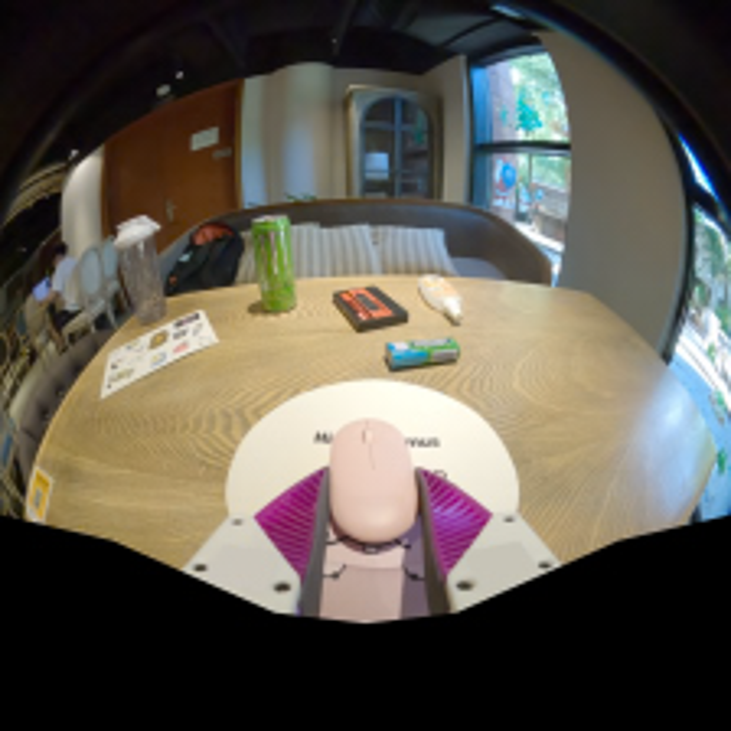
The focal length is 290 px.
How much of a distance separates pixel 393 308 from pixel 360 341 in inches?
3.26

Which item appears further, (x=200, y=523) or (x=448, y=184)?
(x=448, y=184)

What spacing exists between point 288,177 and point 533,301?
2.666 meters

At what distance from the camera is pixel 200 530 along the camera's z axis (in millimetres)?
158

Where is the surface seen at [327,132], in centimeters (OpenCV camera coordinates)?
(-37.6, -229.7, 208.5)

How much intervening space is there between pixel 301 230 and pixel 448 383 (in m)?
1.196

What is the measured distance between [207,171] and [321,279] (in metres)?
2.906

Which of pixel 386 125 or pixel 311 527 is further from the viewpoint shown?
pixel 386 125

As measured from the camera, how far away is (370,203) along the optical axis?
1.330 m

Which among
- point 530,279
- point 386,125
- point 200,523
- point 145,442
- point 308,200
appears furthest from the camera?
point 386,125

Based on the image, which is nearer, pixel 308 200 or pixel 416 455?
pixel 416 455

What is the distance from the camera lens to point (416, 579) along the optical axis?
137mm

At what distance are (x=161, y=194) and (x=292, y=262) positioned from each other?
3203 millimetres

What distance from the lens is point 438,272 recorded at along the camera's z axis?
1.090m

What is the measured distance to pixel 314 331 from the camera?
385 mm

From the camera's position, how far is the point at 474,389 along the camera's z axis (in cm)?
28.8

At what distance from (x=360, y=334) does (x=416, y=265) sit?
2.754 ft

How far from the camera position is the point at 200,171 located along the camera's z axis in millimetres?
2082

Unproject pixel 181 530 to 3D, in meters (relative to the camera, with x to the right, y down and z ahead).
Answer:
(-0.142, 0.127, 0.154)

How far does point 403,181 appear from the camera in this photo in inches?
90.12

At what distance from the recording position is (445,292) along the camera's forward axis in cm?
44.2

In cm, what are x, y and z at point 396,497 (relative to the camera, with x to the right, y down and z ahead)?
(1.5, 6.4, 12.7)

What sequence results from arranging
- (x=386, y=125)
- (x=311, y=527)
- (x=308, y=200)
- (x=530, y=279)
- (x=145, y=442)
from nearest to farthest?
(x=311, y=527) → (x=145, y=442) → (x=530, y=279) → (x=308, y=200) → (x=386, y=125)
